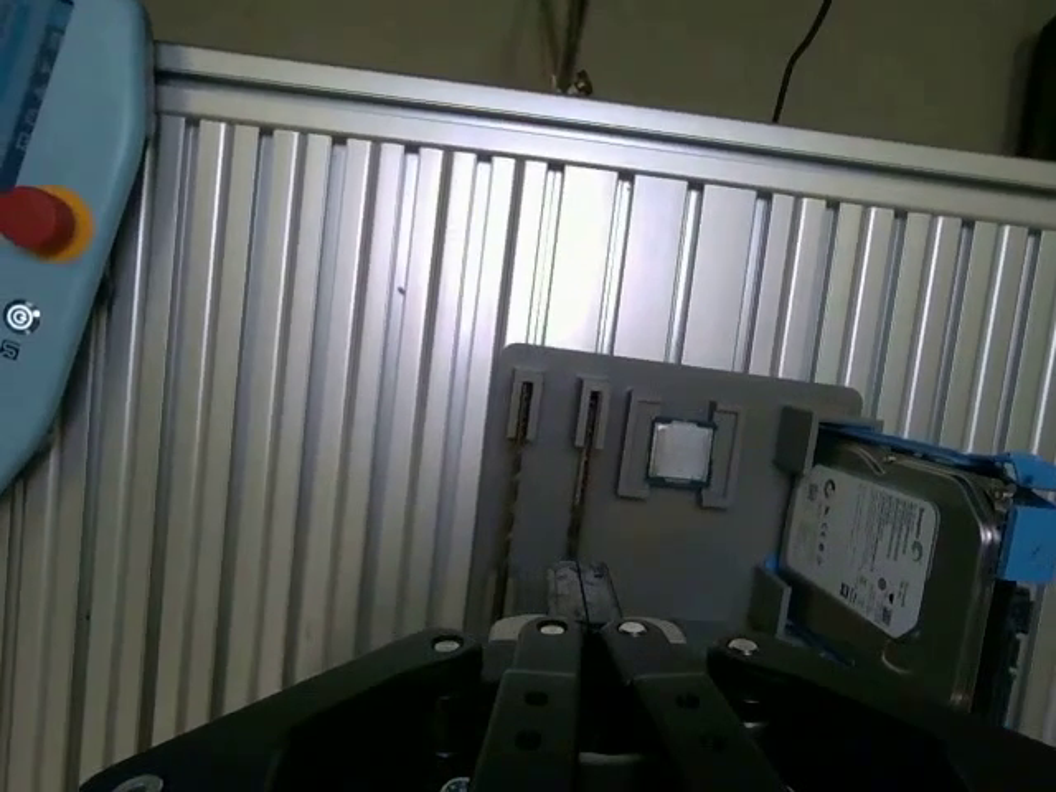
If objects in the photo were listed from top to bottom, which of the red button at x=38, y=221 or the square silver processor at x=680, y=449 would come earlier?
the red button
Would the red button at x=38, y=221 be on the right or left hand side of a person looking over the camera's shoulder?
left
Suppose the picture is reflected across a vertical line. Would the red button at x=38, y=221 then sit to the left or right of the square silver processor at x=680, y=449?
right
